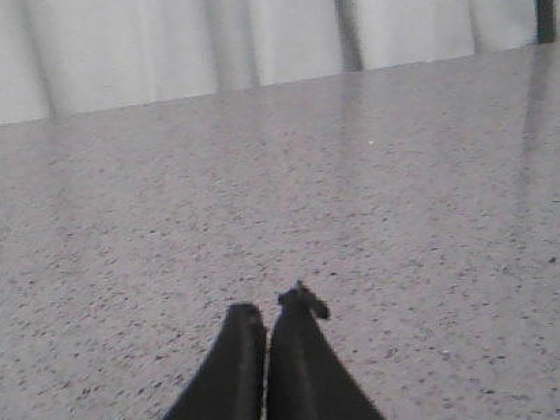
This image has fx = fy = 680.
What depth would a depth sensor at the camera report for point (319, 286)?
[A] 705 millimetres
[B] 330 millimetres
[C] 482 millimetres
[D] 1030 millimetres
B
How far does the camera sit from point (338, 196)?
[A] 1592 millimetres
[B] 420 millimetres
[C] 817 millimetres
B
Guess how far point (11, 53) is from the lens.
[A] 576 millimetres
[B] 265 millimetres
A
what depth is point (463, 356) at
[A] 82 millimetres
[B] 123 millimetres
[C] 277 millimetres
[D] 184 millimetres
C
